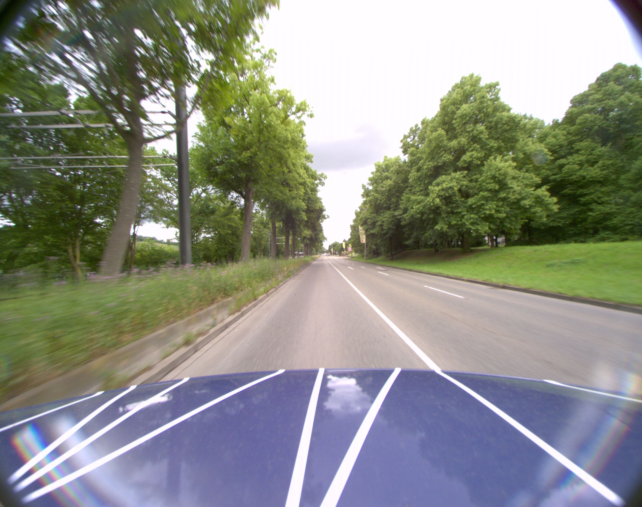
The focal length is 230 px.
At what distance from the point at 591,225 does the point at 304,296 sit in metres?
30.8

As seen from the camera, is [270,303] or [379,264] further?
[379,264]

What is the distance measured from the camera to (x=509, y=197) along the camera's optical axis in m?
17.0

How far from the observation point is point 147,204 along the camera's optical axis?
23608mm

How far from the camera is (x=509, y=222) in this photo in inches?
710

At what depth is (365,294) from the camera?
920 cm

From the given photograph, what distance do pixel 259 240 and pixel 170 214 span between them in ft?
114

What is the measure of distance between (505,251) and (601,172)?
51.4 ft

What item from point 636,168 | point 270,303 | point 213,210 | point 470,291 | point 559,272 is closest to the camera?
point 270,303

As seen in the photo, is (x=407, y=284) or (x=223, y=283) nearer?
(x=223, y=283)

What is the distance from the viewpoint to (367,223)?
37483 mm

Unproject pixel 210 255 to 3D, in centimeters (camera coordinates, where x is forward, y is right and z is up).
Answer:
(3629, -1804, 16)

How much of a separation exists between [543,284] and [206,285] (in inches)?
497

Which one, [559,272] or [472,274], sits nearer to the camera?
[559,272]

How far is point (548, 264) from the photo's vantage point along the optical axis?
492 inches

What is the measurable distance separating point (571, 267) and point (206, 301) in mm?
15914

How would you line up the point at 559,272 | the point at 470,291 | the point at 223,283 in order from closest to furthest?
the point at 223,283 → the point at 470,291 → the point at 559,272

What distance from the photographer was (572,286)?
8336 mm

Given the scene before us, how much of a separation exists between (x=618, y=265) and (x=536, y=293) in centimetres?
487

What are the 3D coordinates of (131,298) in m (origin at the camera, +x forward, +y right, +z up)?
(4.13, -3.50, -0.78)

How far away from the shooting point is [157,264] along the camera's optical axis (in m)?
27.6

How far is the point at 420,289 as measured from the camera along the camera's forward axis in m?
10.3

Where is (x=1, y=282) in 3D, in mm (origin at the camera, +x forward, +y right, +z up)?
(14487, -20612, -1671)
